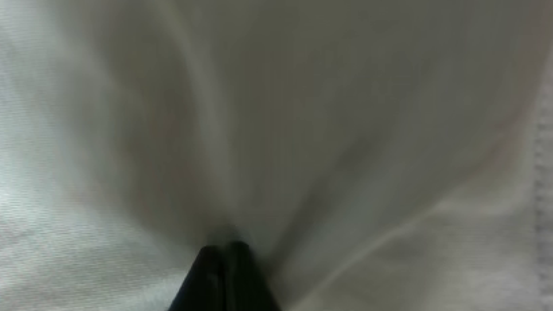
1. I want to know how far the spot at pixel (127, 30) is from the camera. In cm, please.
7.8 centimetres.
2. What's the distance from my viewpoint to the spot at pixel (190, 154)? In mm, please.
87 millimetres.
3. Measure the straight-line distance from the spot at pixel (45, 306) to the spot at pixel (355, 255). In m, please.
0.071 metres.
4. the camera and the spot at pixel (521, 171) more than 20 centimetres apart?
No.
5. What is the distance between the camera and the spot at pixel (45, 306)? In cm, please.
9.7 centimetres.
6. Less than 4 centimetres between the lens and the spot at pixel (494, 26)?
No.
